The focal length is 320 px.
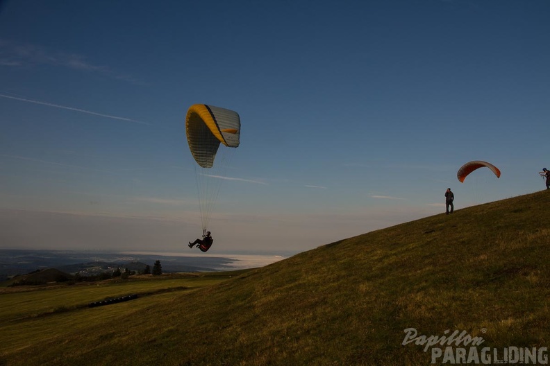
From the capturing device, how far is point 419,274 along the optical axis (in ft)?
51.6

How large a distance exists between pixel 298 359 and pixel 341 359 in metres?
1.64

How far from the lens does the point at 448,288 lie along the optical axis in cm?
1296

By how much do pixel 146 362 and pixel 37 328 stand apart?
2341 centimetres

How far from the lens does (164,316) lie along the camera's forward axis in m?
24.4

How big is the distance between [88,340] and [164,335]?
278 inches

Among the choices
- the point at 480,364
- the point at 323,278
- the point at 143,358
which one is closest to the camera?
the point at 480,364

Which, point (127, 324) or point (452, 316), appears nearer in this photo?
point (452, 316)

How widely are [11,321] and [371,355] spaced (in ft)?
139

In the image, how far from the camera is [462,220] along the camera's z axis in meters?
25.1

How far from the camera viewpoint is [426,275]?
15.3 m

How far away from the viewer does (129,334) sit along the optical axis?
2097 centimetres

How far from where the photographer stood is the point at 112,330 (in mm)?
23234

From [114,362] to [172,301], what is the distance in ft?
48.8

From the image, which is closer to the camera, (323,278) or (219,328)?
(219,328)

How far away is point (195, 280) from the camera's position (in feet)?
189

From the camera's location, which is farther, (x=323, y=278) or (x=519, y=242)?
(x=323, y=278)

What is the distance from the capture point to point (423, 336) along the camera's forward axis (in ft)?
33.2

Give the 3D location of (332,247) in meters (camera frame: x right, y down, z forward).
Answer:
(6.16, 6.83, 34.44)

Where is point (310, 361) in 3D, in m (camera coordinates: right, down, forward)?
(1.15, 5.87, 10.64)

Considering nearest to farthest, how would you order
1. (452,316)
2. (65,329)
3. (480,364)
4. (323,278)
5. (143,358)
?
1. (480,364)
2. (452,316)
3. (143,358)
4. (323,278)
5. (65,329)

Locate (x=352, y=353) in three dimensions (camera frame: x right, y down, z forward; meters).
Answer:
(2.45, 5.40, 10.26)

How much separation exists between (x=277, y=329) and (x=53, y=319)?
31870 millimetres
